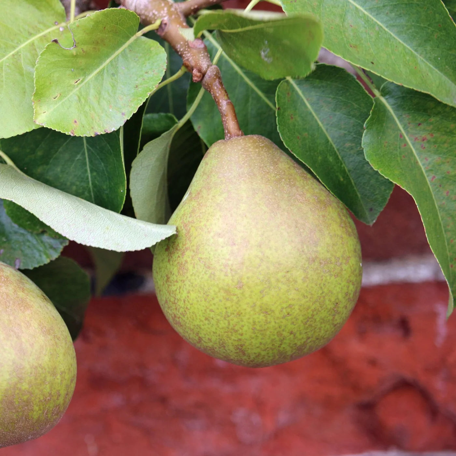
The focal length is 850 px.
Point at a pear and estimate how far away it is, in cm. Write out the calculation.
Position in the image: (257, 257)
Edge pixels: (246, 137), (268, 365)
Size in pixels = sqrt((268 - 246)**2 + (365 - 137)**2) = 229 px
Physical size ~ 7.9 cm
Depth = focal length * physical size / size in pixels = 850 * 7.9 / 229 = 29.3 cm
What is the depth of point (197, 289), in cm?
29.0
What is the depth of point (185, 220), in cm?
29.9
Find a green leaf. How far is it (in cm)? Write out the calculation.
Position in the image: (332, 136)
Edge pixels: (305, 78), (373, 221)
Size in pixels = sqrt((373 - 305)**2 + (221 - 78)**2) = 158 px
Physical size ~ 6.0 cm
Depth = focal length * physical size / size in pixels = 850 * 6.0 / 158 = 32.3 cm
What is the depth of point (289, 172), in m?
0.305
